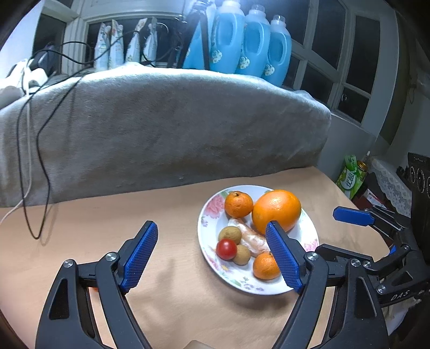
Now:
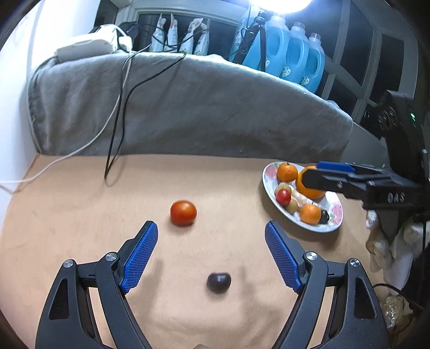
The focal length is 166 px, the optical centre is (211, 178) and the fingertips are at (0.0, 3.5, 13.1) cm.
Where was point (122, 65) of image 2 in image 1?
[23, 113]
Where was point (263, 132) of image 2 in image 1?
[204, 150]
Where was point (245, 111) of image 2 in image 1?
[170, 130]
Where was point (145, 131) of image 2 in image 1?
[65, 178]
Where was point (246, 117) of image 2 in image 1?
[174, 138]
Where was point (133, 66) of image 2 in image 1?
[33, 111]
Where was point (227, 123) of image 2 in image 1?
[151, 150]
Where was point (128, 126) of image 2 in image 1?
[49, 174]
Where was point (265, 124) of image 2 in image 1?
[205, 140]
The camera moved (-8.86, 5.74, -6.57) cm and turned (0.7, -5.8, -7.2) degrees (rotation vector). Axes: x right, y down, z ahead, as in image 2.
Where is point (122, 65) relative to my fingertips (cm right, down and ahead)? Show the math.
Same point in image 1: (23, 113)
Lens distortion: too large to triangulate
Depth by eye ≈ 18.2 cm
Right of the camera ≈ -13.6 cm
Down from the camera ≈ -17.2 cm
Offset = (right, down, depth) − fingertips = (-13.6, -17.2, 18.2) − (0.0, 3.5, 13.1) = (-13.6, -20.7, 5.1) cm
Between the fingers? no
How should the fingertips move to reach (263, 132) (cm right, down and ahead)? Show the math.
Same point in image 1: (204, 150)
Lens distortion: too large to triangulate
Depth by eye ≈ 32.7 cm
Right of the camera ≈ 10.9 cm
Down from the camera ≈ -9.7 cm
Offset = (right, down, depth) − fingertips = (10.9, -9.7, 32.7) − (0.0, 3.5, 13.1) = (10.9, -13.2, 19.6) cm
Between the fingers? no
